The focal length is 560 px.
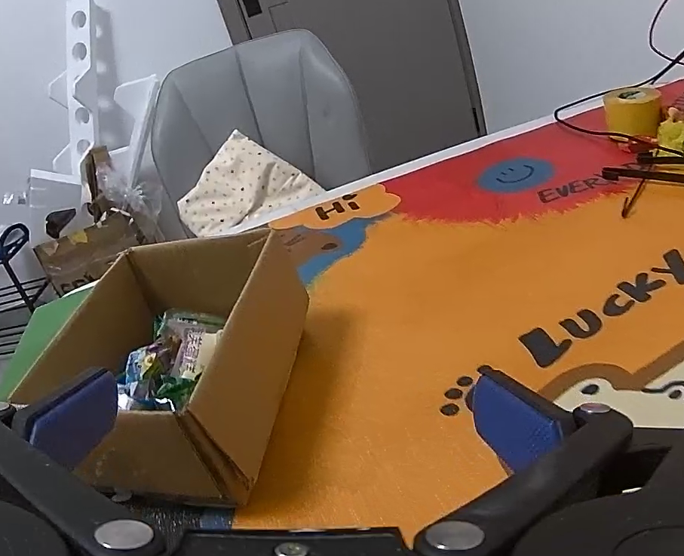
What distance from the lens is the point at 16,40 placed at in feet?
5.72

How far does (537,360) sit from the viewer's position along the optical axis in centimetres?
40.2

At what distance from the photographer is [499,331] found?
1.444 ft

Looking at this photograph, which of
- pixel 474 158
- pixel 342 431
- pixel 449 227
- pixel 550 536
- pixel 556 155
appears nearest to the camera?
pixel 550 536

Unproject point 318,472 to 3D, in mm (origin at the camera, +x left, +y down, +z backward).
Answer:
(14, 133, -372)

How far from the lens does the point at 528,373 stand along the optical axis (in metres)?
0.39

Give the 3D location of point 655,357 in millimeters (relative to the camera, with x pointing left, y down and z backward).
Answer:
(-229, 60, -364)

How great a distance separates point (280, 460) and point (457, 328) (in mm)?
178

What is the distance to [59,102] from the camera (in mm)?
1867

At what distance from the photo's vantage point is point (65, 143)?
1.98 meters

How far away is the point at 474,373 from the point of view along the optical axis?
1.350ft

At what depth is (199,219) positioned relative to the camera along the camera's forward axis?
1.20 metres

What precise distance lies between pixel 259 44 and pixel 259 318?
40.77 inches

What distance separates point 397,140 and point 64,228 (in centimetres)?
137.9

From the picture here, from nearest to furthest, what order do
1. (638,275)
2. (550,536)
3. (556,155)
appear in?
(550,536) < (638,275) < (556,155)

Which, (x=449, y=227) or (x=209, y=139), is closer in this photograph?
(x=449, y=227)

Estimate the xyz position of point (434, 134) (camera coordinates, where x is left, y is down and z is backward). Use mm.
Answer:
(-392, -595, -2303)

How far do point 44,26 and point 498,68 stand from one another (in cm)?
171.4

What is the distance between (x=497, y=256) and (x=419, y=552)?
0.49 meters

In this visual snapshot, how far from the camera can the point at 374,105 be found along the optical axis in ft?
7.19

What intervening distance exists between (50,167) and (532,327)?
208.5 centimetres

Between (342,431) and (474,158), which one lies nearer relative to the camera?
(342,431)

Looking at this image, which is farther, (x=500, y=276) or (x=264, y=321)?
(x=500, y=276)
